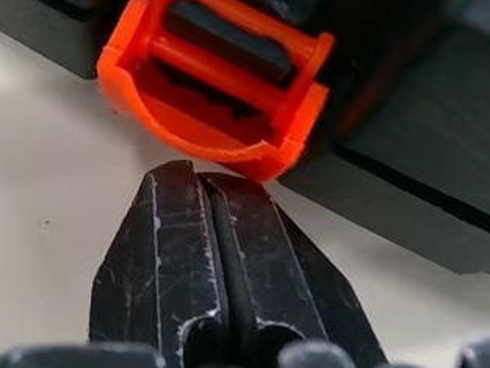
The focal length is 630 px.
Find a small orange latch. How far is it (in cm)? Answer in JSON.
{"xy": [252, 132], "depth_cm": 8.3}
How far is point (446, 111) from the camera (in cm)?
6.6
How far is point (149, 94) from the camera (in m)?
0.086
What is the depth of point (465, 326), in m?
0.108
